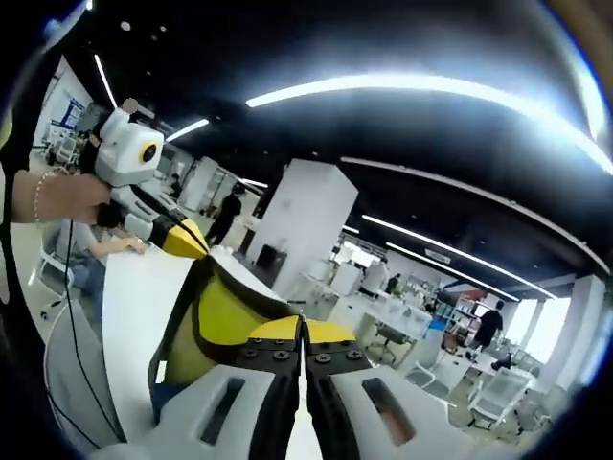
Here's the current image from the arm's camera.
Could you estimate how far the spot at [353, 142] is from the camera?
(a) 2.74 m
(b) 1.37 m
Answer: a
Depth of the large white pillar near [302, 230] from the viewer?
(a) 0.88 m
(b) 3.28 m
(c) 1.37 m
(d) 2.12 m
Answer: b
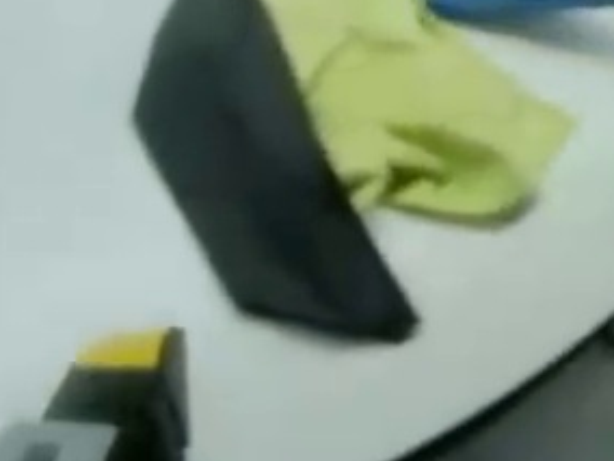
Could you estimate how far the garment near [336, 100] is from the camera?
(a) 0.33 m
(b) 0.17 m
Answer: a
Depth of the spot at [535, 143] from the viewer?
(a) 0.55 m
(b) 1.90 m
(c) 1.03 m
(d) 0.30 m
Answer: d
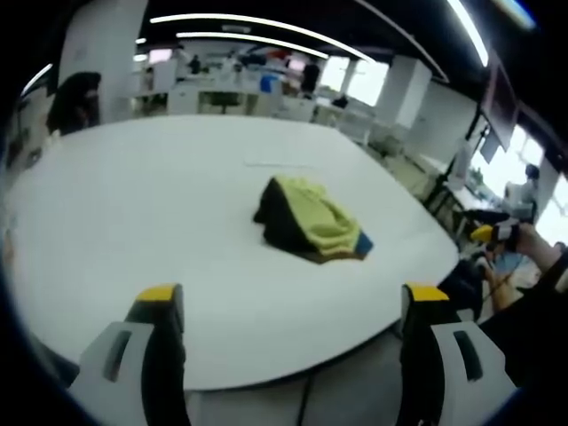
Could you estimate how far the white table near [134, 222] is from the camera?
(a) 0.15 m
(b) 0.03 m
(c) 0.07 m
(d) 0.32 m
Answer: d
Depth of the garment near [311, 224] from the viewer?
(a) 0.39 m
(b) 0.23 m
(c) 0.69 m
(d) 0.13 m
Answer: a
